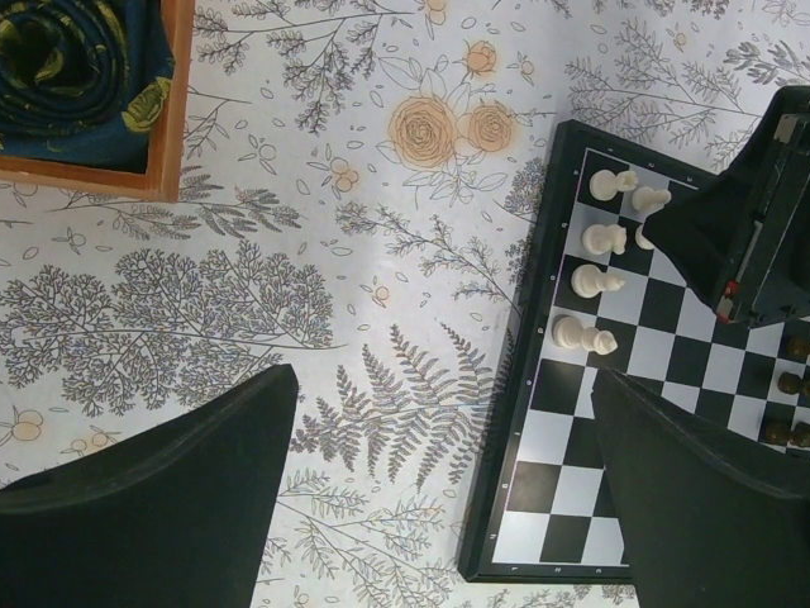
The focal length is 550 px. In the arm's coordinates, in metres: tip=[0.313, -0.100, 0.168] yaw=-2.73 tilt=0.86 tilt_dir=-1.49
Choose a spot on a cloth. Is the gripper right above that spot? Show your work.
Cloth: pixel (43, 72)
Spot straight below the gripper: (347, 323)
Gap right in the image ≈ -0.124 m
Gap up in the image ≈ 0.105 m
Image right, in the arm's axes = (cos(yaw), sin(yaw)) = (cos(-2.73), sin(-2.73)) = (-0.916, -0.400)
Image up, in the arm's axes = (-sin(yaw), cos(yaw)) = (0.400, -0.916)
Move = gap right × image right + gap up × image up = -0.124 × (-0.916, -0.400) + 0.105 × (0.400, -0.916) = (0.156, -0.047) m
Goal = tip + move = (0.313, -0.100) + (0.156, -0.047) = (0.469, -0.147) m
Distance to move = √(0.156² + (-0.047)²) = 0.163 m
Lined up (within 0.02 m)? 0.163 ≥ 0.02, so no
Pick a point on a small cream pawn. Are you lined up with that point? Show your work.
Small cream pawn: pixel (603, 237)
Spot straight below the gripper: (347, 323)
Gap right in the image ≈ 0.142 m
Gap up in the image ≈ 0.048 m
Image right, in the arm's axes = (cos(yaw), sin(yaw)) = (cos(-2.73), sin(-2.73)) = (-0.916, -0.400)
Image up, in the arm's axes = (-sin(yaw), cos(yaw)) = (0.400, -0.916)
Move = gap right × image right + gap up × image up = 0.142 × (-0.916, -0.400) + 0.048 × (0.400, -0.916) = (-0.111, -0.101) m
Goal = tip + move = (0.313, -0.100) + (-0.111, -0.101) = (0.202, -0.201) m
Distance to move = √((-0.111)² + (-0.101)²) = 0.150 m
Lined up (within 0.02 m)? 0.150 ≥ 0.02, so no
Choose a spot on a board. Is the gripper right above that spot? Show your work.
Board: pixel (543, 537)
Spot straight below the gripper: (347, 323)
Gap right in the image ≈ 0.118 m
Gap up in the image ≈ -0.137 m
Image right, in the arm's axes = (cos(yaw), sin(yaw)) = (cos(-2.73), sin(-2.73)) = (-0.916, -0.400)
Image up, in the arm's axes = (-sin(yaw), cos(yaw)) = (0.400, -0.916)
Move = gap right × image right + gap up × image up = 0.118 × (-0.916, -0.400) + (-0.137) × (0.400, -0.916) = (-0.163, 0.078) m
Goal = tip + move = (0.313, -0.100) + (-0.163, 0.078) = (0.150, -0.022) m
Distance to move = √((-0.163)² + 0.078²) = 0.181 m
Lined up (within 0.02 m)? 0.181 ≥ 0.02, so no
